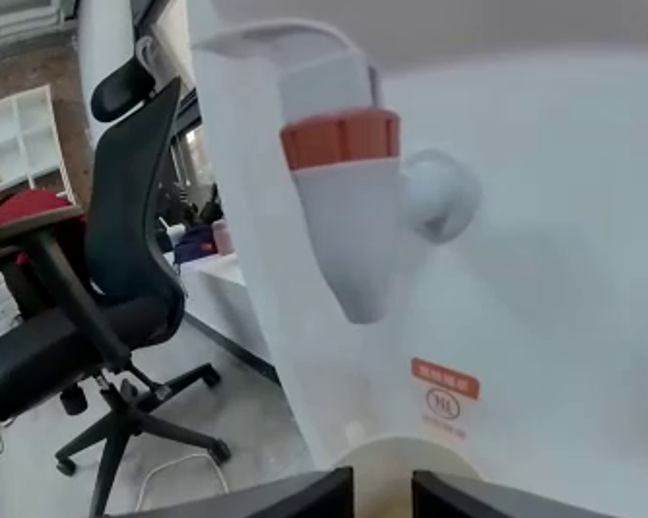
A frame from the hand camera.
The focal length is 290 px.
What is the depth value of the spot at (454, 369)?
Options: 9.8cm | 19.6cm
9.8cm

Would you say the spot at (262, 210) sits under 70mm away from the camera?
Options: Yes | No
No

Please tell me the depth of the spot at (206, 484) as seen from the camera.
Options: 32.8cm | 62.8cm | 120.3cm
62.8cm

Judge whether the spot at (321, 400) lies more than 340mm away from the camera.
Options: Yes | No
No

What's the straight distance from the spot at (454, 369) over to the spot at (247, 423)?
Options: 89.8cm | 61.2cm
89.8cm

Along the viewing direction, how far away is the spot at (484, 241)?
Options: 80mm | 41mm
80mm

